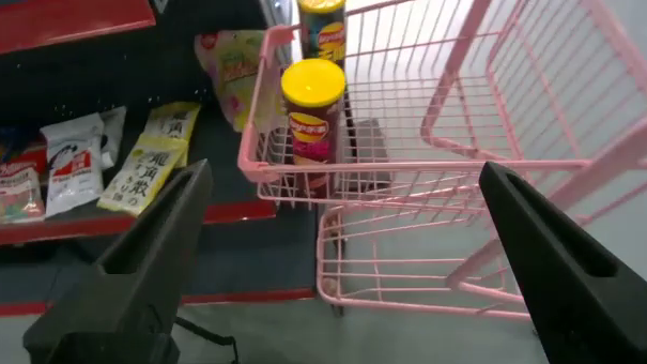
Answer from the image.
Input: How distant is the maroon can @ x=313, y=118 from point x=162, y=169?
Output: Approximately 0.468 m.
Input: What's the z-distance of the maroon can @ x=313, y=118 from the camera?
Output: Approximately 0.373 m.
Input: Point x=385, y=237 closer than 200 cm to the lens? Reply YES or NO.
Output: YES.
